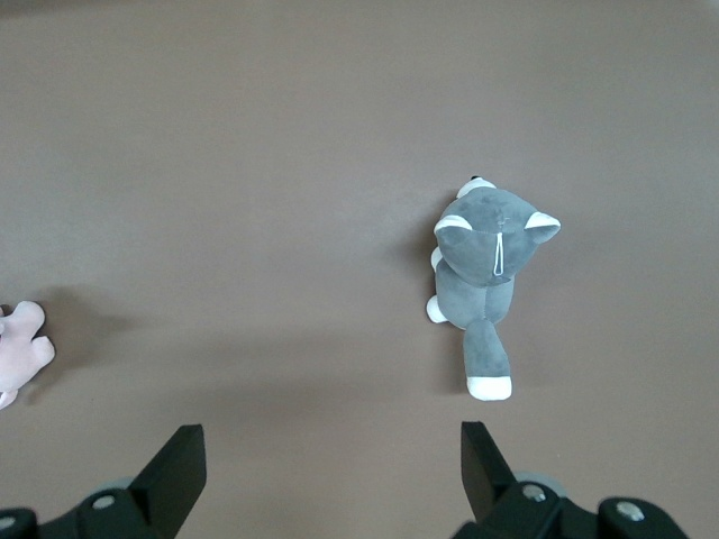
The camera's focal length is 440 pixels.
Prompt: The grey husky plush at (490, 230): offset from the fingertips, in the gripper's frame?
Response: 0.155 m right, 0.067 m up and 0.322 m forward

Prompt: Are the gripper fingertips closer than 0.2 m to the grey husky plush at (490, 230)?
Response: no

